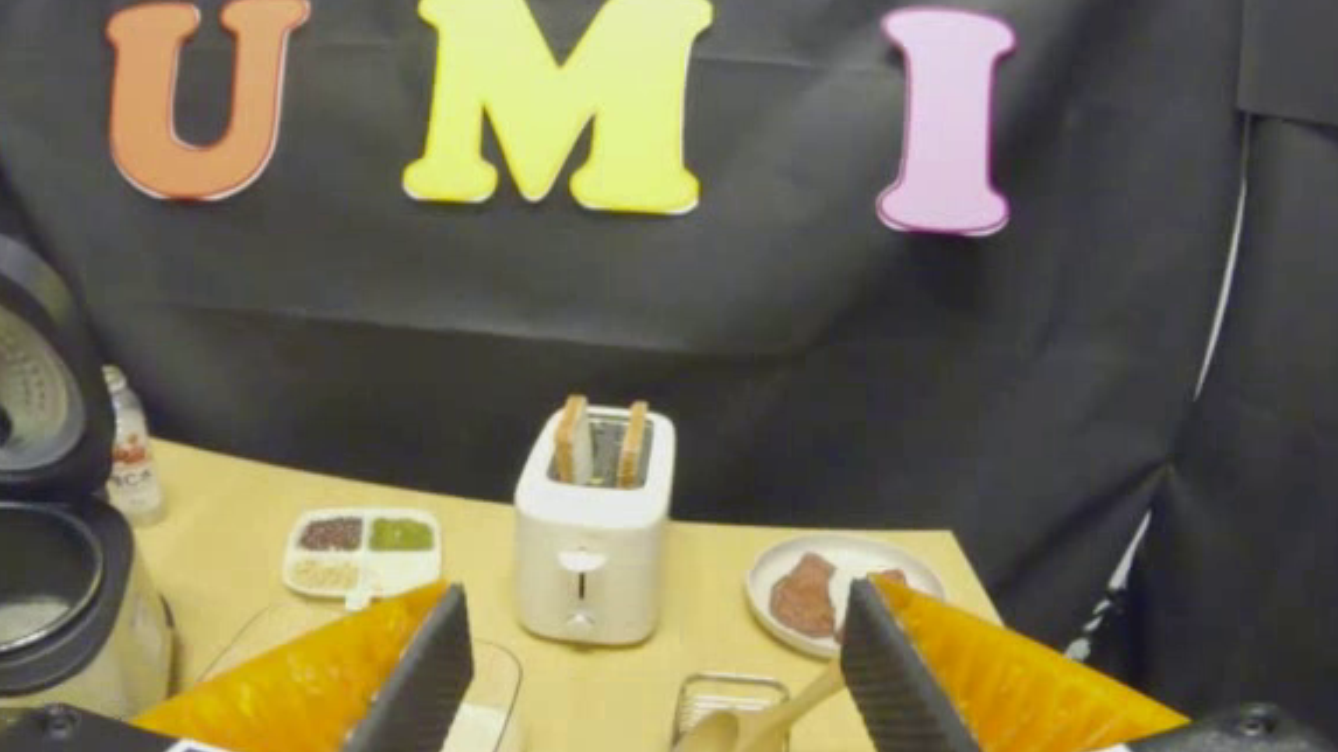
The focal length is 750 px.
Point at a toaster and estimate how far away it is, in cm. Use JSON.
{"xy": [594, 524], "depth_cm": 56.7}
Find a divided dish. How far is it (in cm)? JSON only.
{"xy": [360, 545], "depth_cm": 70.8}
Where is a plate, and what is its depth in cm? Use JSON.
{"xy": [851, 564], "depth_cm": 73.2}
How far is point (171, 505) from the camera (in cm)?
73.1
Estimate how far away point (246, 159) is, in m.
0.837
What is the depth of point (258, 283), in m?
0.877
